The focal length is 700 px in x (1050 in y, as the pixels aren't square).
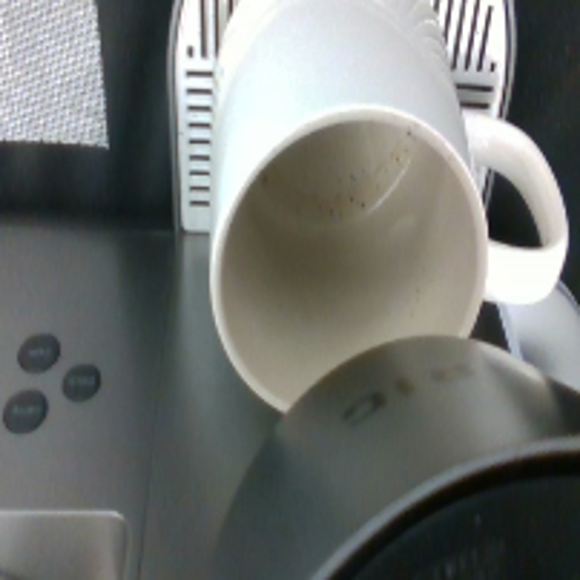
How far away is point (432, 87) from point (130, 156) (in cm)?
16.2

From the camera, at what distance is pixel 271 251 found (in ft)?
1.010

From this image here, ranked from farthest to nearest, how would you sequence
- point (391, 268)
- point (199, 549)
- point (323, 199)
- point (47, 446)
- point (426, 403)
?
point (323, 199), point (391, 268), point (47, 446), point (199, 549), point (426, 403)

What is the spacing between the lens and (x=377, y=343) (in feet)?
0.935

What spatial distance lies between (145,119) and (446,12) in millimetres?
142

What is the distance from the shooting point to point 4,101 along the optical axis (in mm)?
333

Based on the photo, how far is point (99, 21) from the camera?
0.316 m

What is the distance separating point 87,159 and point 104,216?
20 millimetres

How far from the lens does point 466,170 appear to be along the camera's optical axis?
0.226 meters

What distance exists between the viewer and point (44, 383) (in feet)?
0.932

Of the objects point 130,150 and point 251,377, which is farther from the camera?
point 130,150

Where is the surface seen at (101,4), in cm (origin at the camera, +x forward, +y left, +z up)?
(31.3, 8.3, 8.4)

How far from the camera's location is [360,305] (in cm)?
29.9

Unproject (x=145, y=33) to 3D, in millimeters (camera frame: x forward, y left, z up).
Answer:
(318, 65, 77)

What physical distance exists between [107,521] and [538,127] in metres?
0.233

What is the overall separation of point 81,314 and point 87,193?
0.197 ft

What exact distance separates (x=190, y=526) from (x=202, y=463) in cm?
2.0

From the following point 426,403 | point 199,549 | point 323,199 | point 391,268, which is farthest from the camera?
point 323,199

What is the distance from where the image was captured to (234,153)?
0.237 meters

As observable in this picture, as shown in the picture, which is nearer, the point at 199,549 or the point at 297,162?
the point at 199,549

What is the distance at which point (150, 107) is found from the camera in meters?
0.333

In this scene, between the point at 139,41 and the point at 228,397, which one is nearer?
the point at 228,397

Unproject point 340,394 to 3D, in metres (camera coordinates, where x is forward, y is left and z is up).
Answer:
(0.147, -0.010, -0.015)
